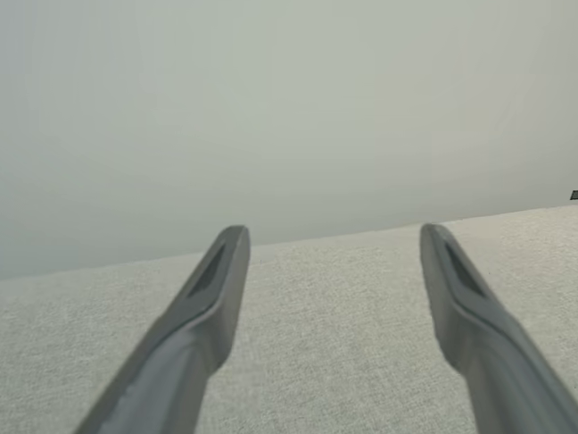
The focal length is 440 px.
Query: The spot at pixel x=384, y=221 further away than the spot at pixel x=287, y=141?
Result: Yes.
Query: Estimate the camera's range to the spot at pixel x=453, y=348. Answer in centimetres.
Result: 8.0 centimetres.
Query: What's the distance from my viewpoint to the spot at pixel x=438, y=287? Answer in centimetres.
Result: 8.8 centimetres.
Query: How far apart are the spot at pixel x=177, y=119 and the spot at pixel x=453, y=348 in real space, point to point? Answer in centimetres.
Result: 55.1 centimetres.
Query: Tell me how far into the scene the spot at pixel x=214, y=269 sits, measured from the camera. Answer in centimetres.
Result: 9.3 centimetres.
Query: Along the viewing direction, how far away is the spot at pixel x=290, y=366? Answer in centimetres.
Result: 29.0 centimetres.
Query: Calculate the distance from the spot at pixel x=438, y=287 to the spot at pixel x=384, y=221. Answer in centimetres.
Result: 65.0 centimetres.
